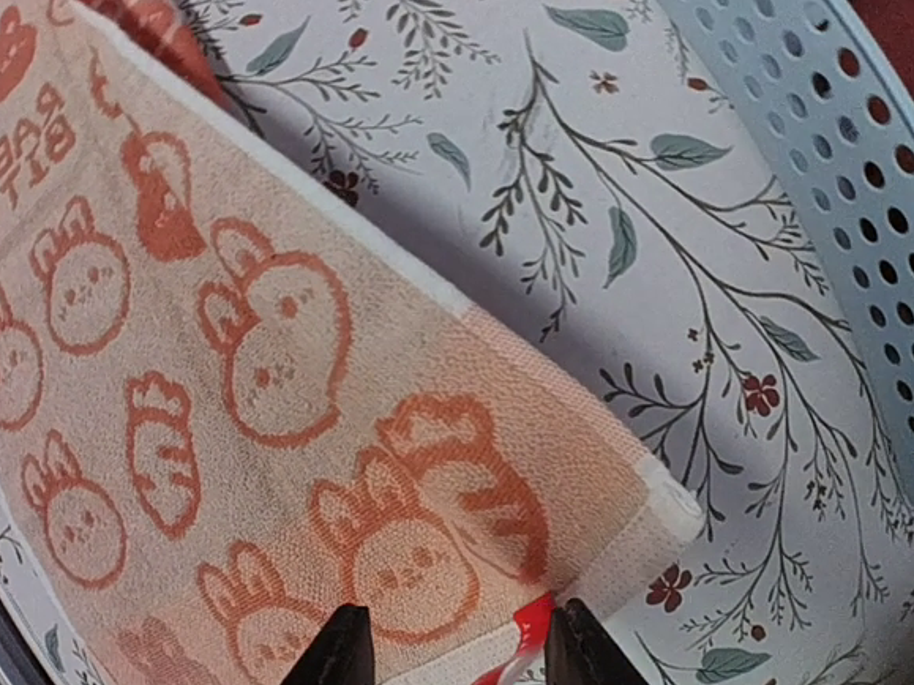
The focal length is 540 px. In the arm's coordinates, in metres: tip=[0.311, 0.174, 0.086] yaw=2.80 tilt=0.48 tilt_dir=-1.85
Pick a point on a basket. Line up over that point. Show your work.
Basket: pixel (826, 109)
Going straight down, the gripper lands at: (464, 546)
Gap right in the image ≈ 0.111 m
Gap up in the image ≈ 0.121 m
Image right, in the arm's axes = (cos(yaw), sin(yaw)) = (cos(2.80), sin(2.80)) = (-0.942, 0.335)
Image up, in the arm's axes = (-sin(yaw), cos(yaw)) = (-0.335, -0.942)
Move = gap right × image right + gap up × image up = 0.111 × (-0.942, 0.335) + 0.121 × (-0.335, -0.942) = (-0.145, -0.077) m
Target = tip + move = (0.311, 0.174) + (-0.145, -0.077) = (0.166, 0.097) m
Length of the move = √((-0.145)² + (-0.077)²) = 0.164 m
Lined up already (within 0.02 m)? 0.164 ≥ 0.02, so no
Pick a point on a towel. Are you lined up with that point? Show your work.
Towel: pixel (248, 423)
Going straight down, the gripper lands at: (464, 546)
Gap right in the image ≈ -0.073 m
Gap up in the image ≈ 0.033 m
Image right, in the arm's axes = (cos(yaw), sin(yaw)) = (cos(2.80), sin(2.80)) = (-0.942, 0.335)
Image up, in the arm's axes = (-sin(yaw), cos(yaw)) = (-0.335, -0.942)
Move = gap right × image right + gap up × image up = -0.073 × (-0.942, 0.335) + 0.033 × (-0.335, -0.942) = (0.058, -0.056) m
Target = tip + move = (0.311, 0.174) + (0.058, -0.056) = (0.369, 0.118) m
Length of the move = √(0.058² + (-0.056)²) = 0.081 m
Lined up (within 0.02 m)? 0.081 ≥ 0.02, so no
